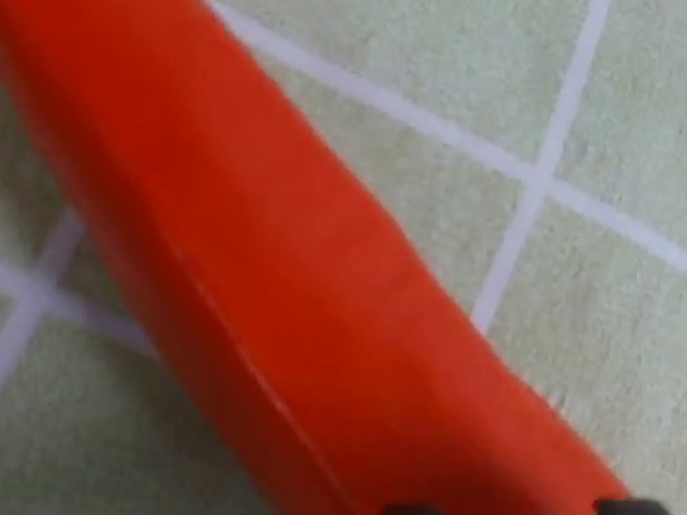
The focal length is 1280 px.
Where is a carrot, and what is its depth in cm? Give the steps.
Position in the image: (353, 386)
Opposite edges: (160, 349), (355, 179)
Size in pixels = √((355 - 160)² + (349 - 179)²) = 259 px
Physical size ≈ 2.6 cm
Distance from the camera = focal length · physical size / size in pixels = 1280 · 2.6 / 259 = 12.8 cm
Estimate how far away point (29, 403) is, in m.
0.136
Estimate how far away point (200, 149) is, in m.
0.124
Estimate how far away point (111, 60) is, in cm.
12.5
